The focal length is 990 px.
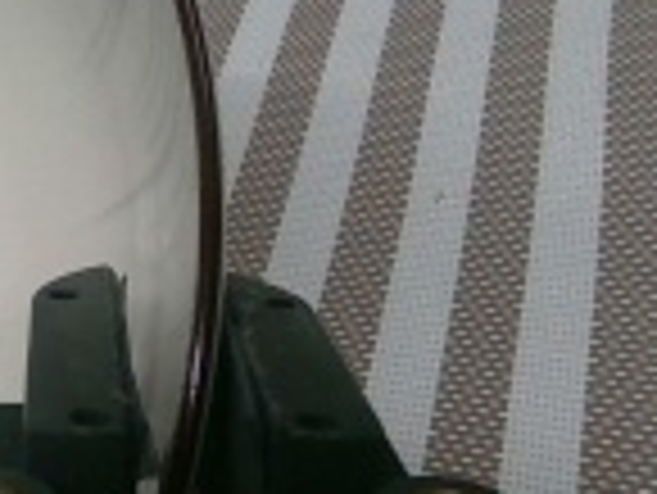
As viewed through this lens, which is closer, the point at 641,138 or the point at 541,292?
the point at 541,292

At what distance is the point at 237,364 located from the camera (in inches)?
3.53

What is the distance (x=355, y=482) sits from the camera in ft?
0.255

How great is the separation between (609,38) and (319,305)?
89 millimetres

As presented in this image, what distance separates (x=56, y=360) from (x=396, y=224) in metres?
0.116

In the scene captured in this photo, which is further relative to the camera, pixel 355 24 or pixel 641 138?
pixel 355 24

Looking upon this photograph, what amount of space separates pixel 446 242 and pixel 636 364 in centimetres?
3.8

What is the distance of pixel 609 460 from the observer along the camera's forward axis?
161 millimetres

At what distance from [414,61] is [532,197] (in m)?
0.044

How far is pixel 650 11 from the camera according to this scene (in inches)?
9.06

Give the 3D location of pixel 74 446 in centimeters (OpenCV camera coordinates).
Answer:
(-2.0, 1.6, 7.4)

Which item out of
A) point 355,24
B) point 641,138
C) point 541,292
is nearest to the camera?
point 541,292

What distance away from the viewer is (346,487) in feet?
0.254

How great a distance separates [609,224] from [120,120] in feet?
0.332

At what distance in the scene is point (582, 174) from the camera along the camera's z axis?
7.88 inches

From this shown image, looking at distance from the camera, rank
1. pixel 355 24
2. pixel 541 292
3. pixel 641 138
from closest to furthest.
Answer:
1. pixel 541 292
2. pixel 641 138
3. pixel 355 24

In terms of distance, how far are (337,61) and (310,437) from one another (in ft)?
0.518

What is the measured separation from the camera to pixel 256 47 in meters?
0.230

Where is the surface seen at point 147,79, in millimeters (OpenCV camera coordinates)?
(-22, -20, 117)

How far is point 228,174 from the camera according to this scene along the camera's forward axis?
0.669ft

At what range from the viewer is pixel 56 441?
0.074m

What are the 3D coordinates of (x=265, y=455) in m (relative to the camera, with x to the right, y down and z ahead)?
(-0.005, 0.016, 0.078)
